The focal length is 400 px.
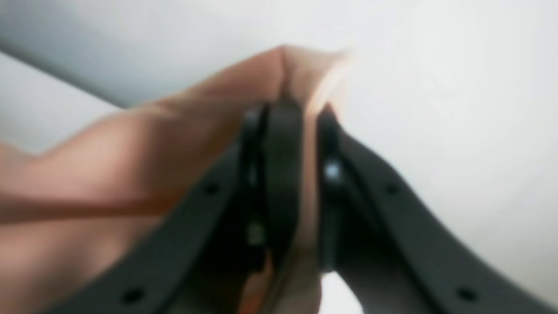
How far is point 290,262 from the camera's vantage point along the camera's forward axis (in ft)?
0.333

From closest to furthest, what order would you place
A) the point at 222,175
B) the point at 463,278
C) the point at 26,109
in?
the point at 463,278, the point at 222,175, the point at 26,109

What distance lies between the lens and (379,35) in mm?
575

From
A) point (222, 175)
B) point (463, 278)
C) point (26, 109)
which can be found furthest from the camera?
point (26, 109)

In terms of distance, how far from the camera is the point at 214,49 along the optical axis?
63.0cm

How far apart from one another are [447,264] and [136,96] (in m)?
0.716

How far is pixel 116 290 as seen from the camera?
0.201ft

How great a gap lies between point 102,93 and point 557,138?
0.773m

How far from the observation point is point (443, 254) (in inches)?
2.58

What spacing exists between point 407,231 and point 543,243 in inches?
35.23

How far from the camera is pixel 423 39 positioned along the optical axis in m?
0.568

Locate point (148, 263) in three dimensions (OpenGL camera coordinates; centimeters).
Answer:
(-2.1, -1.7, -6.7)

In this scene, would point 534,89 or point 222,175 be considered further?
point 534,89

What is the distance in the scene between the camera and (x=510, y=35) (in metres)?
0.545

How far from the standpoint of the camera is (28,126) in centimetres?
51.4

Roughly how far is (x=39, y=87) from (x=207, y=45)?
235mm

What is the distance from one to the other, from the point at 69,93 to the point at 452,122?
57.7cm

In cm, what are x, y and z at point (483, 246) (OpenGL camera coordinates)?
(42.6, -18.6, -81.6)

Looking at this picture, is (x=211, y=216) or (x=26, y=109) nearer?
(x=211, y=216)

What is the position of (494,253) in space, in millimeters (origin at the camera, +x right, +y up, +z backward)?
(453, -202, -823)

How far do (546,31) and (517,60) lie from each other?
0.169 feet

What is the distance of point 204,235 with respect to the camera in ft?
0.238

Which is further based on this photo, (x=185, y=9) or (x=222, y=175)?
(x=185, y=9)
